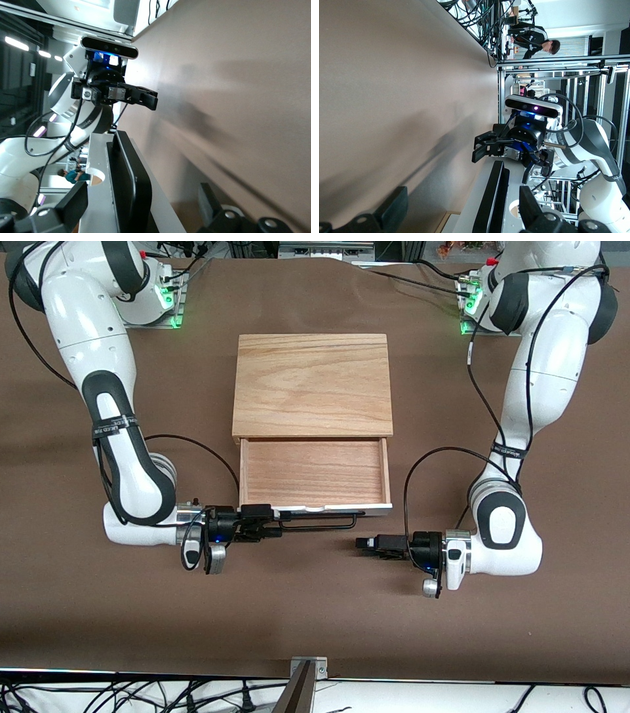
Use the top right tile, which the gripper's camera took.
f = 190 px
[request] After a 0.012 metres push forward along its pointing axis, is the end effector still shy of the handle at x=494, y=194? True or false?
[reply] true
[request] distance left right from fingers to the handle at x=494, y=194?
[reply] right: 29 millimetres
